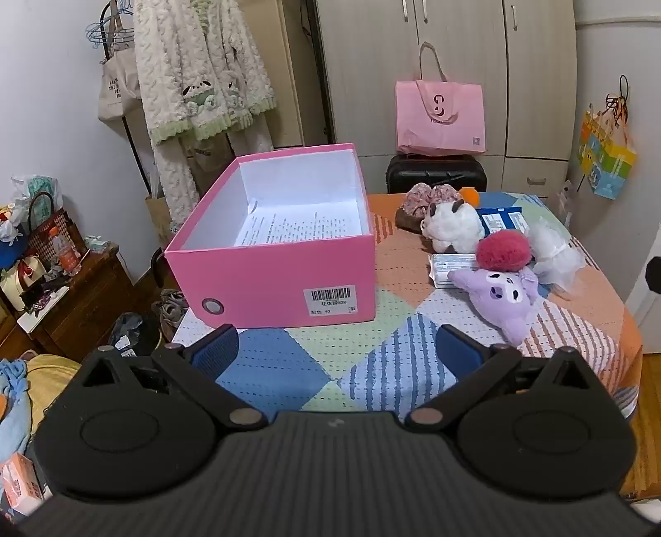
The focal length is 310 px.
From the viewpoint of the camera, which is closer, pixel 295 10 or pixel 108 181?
pixel 295 10

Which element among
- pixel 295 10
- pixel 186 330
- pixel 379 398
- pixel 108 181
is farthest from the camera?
pixel 108 181

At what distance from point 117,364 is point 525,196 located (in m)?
0.650

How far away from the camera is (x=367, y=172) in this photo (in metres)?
1.227

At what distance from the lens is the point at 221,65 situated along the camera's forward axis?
35.10 inches

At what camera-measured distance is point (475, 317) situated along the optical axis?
30.6cm

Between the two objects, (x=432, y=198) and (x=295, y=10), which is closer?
(x=432, y=198)

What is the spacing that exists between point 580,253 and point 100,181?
1.612 m

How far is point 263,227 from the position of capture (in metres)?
0.504

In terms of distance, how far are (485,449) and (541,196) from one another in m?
1.475

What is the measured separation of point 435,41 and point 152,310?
5.455 feet

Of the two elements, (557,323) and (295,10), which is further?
(295,10)

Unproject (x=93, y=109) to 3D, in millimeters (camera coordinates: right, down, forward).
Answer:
(-1076, -651, 950)

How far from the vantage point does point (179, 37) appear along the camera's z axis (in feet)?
2.275

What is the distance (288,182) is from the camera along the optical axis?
52.2 centimetres

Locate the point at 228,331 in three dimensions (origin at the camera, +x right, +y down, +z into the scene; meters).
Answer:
(-0.045, 0.033, 0.123)

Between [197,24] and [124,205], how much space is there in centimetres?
92.4

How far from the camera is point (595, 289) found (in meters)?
0.298

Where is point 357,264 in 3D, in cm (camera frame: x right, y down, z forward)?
(2.1, 0.8, 27.4)

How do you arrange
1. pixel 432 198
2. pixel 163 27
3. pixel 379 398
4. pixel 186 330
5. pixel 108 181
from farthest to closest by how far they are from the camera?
pixel 108 181 → pixel 163 27 → pixel 432 198 → pixel 186 330 → pixel 379 398

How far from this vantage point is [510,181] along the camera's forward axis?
1146 millimetres

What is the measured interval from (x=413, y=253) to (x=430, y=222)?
0.166 feet

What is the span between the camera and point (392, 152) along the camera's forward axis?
115.9cm
